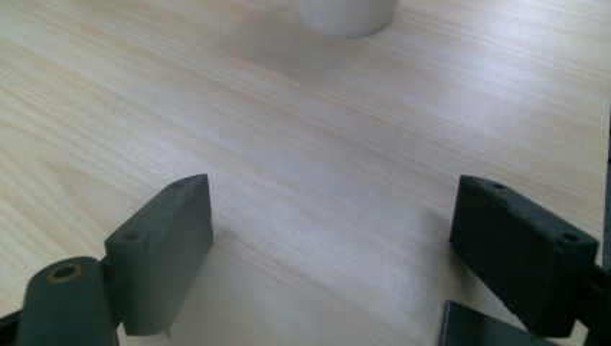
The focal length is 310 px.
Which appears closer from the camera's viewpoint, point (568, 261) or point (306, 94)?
point (568, 261)

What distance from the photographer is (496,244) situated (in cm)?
7.5

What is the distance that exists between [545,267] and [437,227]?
0.154 ft

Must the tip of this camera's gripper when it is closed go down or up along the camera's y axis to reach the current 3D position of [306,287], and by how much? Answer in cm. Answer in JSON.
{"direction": "down", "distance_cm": 2.9}

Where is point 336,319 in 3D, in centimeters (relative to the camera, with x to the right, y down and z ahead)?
(0.9, 4.3, 9.2)

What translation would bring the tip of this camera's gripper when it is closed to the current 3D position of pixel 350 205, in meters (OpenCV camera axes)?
(0.008, 0.005, 0.000)

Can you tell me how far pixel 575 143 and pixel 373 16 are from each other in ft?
0.36

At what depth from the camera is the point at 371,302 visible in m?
0.10

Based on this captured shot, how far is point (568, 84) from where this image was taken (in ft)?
0.50

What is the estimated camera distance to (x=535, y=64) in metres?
0.16

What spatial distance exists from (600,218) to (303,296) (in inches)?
4.36

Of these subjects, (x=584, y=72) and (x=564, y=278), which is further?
(x=584, y=72)

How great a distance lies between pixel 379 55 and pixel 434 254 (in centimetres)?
10.1

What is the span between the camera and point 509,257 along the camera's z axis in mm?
71

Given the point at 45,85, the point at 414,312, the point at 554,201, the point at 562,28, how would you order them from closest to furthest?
the point at 414,312 → the point at 554,201 → the point at 45,85 → the point at 562,28

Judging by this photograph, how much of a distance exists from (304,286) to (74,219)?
82 mm

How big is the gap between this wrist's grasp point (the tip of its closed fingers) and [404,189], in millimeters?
29

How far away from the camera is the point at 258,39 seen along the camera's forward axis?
0.530 feet

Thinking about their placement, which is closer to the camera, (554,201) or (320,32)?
(554,201)

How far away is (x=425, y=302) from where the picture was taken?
9.6cm

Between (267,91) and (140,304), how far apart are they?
0.336ft

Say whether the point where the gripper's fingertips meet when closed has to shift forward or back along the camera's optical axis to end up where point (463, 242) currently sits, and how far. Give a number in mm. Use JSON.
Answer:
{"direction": "back", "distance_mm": 23}

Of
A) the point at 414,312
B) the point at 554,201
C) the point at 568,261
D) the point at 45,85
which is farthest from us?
the point at 45,85

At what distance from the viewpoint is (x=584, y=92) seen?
14.9 cm

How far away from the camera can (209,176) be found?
118mm

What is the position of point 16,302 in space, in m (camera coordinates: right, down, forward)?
(-0.087, 0.039, 0.094)

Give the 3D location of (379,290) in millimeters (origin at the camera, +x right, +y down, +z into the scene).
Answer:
(23, 37, 97)
